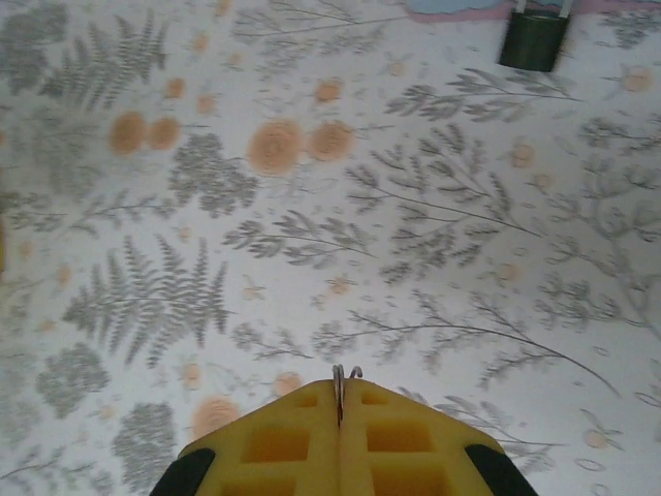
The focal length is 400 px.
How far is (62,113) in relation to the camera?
377mm

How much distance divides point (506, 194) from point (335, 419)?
7.66 inches

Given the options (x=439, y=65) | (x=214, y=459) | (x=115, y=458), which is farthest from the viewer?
(x=115, y=458)

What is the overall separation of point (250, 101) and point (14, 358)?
0.292m

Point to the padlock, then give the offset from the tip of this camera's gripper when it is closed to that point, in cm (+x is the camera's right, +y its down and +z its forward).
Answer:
(534, 39), offset (10.9, -15.0, 12.6)

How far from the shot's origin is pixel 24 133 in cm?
39.1

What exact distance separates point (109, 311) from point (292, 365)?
16.2 cm

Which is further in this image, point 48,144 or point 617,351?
point 48,144

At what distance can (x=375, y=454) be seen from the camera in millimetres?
61

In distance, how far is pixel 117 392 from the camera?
0.966 feet

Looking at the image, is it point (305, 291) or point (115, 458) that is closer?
point (305, 291)

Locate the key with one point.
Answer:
[340,381]

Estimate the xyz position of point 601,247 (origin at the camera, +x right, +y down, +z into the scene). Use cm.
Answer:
(13.9, 0.0, 20.8)

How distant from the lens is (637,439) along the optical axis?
188mm

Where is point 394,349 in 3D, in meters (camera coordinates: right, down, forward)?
(0.035, 0.059, 0.233)

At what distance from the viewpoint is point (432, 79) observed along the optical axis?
0.257 metres

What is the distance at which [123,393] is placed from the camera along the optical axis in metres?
0.293

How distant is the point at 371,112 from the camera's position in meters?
0.267

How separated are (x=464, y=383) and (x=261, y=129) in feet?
0.709
